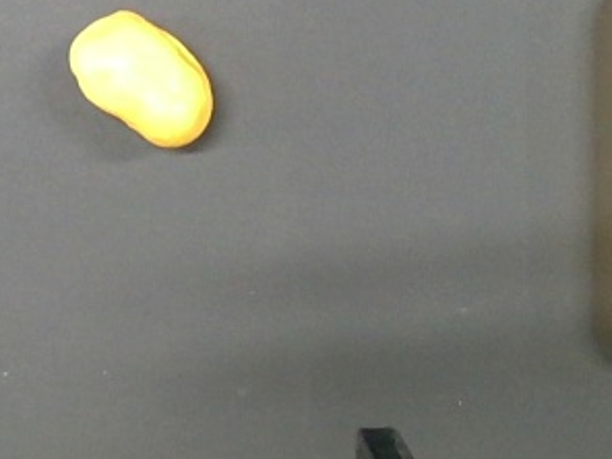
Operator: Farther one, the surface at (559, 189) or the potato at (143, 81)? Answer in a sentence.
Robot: My answer is the surface at (559, 189).
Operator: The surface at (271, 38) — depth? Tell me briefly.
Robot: 503 millimetres.
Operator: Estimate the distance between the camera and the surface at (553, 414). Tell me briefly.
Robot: Depth: 580 millimetres.
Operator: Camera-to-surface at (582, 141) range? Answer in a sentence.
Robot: That's 547 millimetres.
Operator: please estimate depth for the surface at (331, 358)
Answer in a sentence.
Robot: The depth is 548 millimetres.
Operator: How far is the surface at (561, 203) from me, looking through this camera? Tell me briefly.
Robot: 553 millimetres from the camera.
